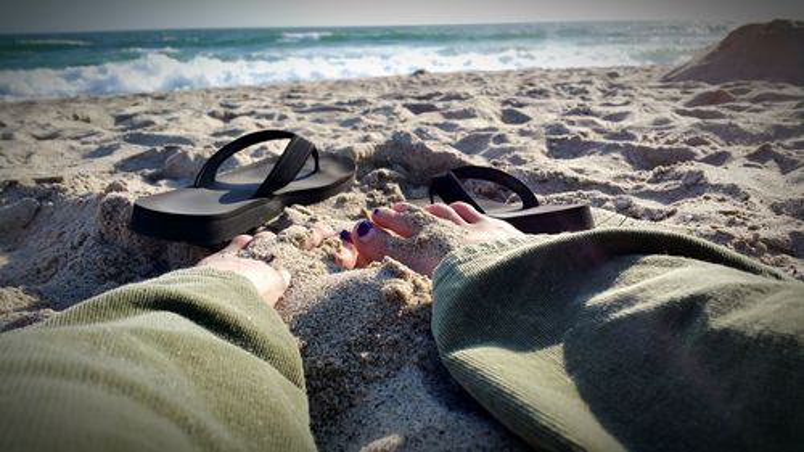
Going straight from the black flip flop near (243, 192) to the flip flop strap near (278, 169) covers 39 millimetres.
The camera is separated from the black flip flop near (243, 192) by 645 millimetres.
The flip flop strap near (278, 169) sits 640 millimetres from the camera.
